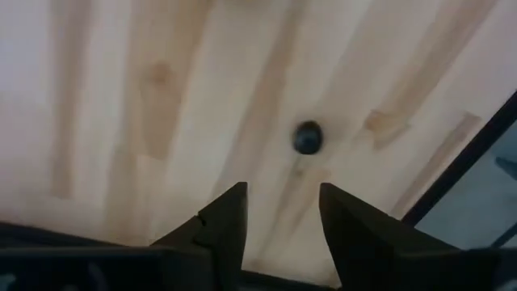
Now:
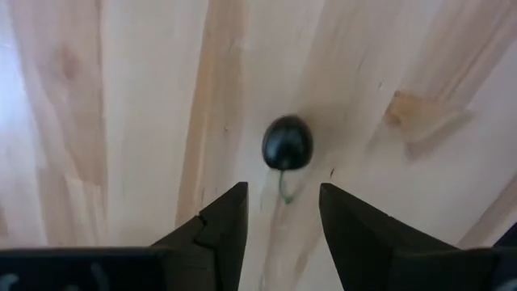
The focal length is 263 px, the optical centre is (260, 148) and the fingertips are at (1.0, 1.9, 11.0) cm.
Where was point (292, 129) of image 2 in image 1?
[313, 129]
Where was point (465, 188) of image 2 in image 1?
[402, 170]
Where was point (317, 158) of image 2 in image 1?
[322, 148]
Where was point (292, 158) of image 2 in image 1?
[310, 147]
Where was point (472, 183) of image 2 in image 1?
[406, 167]
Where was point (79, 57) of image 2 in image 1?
[172, 70]
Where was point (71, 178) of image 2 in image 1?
[140, 155]
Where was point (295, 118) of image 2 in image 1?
[314, 123]
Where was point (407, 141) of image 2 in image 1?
[375, 139]
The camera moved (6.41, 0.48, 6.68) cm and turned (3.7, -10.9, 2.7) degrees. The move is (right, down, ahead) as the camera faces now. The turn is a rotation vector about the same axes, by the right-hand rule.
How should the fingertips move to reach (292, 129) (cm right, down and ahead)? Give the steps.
Same point in image 1: (313, 129)
Lens distortion: small
Corrected for the turn = (313, 129) rotated by (-3.7, 10.9, -2.7) degrees = (367, 142)
Disparity in x = 367 - 292 = 75 px
Pixels from centre = 367 - 260 = 107 px
Depth = (focal length × move right - pixels from centre × move ahead) / disparity = (263 × 6.41 - 107 × 6.68) / 75 = (1685.83 - 714.76) / 75 = 971.07 / 75 = 12.9 cm
Right of the camera = (x - centre x) × depth / focal length = (292 - 260) × 12.9 / 263 = 1.6 cm
Down from the camera = (y - centre y) × depth / focal length = (129 - 148) × 12.9 / 263 = -0.9 cm
Offset = (right, down, depth) - fingertips = (1.6, -0.9, 12.9) - (1.0, 1.9, 11.0) = (0.6, -2.8, 1.9) cm
Between the fingers? no
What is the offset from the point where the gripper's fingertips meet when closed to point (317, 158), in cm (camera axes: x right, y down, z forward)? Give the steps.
Same point in image 1: (322, 148)
Lens distortion: small
Corrected for the turn = (322, 148) rotated by (-3.7, 10.9, -2.7) degrees = (379, 161)
Disparity in x = 379 - 317 = 62 px
Pixels from centre = 379 - 260 = 119 px
Depth = (focal length × move right - pixels from centre × move ahead) / disparity = (263 × 6.41 - 119 × 6.68) / 62 = (1685.83 - 794.92) / 62 = 890.91 / 62 = 14.4 cm
Right of the camera = (x - centre x) × depth / focal length = (317 - 260) × 14.4 / 263 = 3.1 cm
Down from the camera = (y - centre y) × depth / focal length = (158 - 148) × 14.4 / 263 = 0.5 cm
Offset = (right, down, depth) - fingertips = (3.1, 0.5, 14.4) - (1.0, 1.9, 11.0) = (2.1, -1.4, 3.4) cm
Between the fingers? no
